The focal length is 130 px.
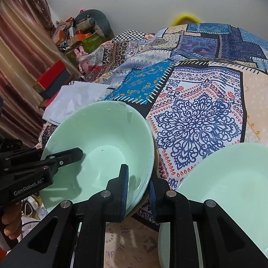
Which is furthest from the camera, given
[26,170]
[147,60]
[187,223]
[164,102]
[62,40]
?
[62,40]

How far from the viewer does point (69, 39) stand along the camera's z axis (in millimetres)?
1071

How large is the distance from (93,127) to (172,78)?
209mm

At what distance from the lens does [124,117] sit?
0.15 metres

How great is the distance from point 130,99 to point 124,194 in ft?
0.74

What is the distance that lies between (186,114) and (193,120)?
0.061 ft

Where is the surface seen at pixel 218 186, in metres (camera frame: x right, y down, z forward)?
(0.094, 0.057, 0.113)

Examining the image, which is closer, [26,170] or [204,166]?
[26,170]

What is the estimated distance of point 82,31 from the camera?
3.657 feet

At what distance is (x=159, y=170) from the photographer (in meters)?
0.17

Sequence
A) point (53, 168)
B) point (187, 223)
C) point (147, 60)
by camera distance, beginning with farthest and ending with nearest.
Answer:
point (147, 60) > point (53, 168) > point (187, 223)

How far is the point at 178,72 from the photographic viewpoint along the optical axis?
27.3 centimetres

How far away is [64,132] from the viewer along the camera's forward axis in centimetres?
16.5

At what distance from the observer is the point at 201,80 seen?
0.757 feet

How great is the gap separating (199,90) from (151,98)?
9.8 cm

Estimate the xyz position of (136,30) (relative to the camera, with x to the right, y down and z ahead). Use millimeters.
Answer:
(32, -1243, 1202)

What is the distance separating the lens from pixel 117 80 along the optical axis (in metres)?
0.52

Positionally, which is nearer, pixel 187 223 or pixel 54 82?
pixel 187 223

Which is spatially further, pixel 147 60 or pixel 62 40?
pixel 62 40

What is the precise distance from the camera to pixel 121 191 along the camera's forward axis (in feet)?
0.27

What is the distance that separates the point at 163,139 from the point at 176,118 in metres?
0.04

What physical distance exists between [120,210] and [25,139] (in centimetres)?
173.0

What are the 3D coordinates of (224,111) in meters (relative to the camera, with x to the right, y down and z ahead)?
(0.141, -0.037, 0.165)
